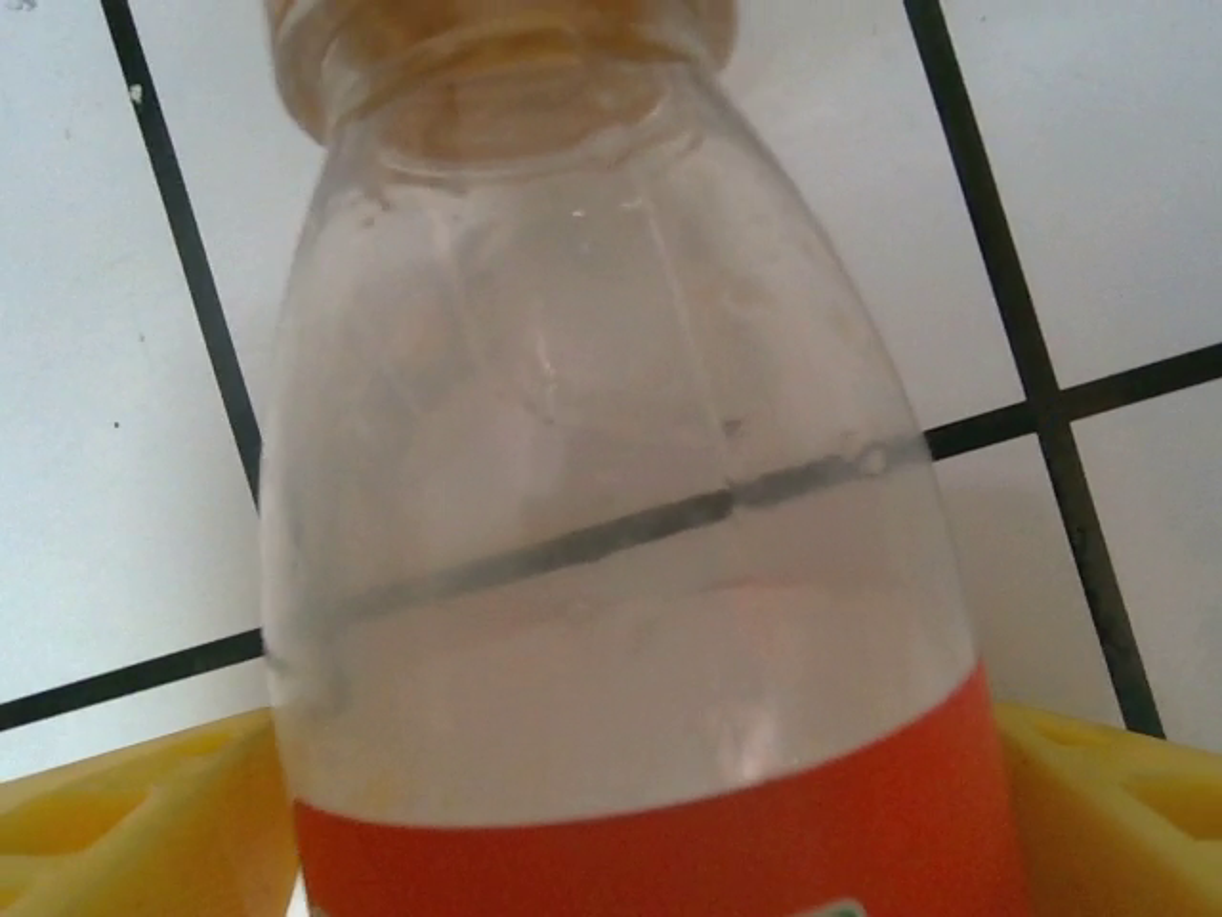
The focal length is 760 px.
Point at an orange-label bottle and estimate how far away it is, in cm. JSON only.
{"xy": [631, 478], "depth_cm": 8.6}
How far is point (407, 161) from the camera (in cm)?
9.6
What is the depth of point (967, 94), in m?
0.089
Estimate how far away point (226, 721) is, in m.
0.087
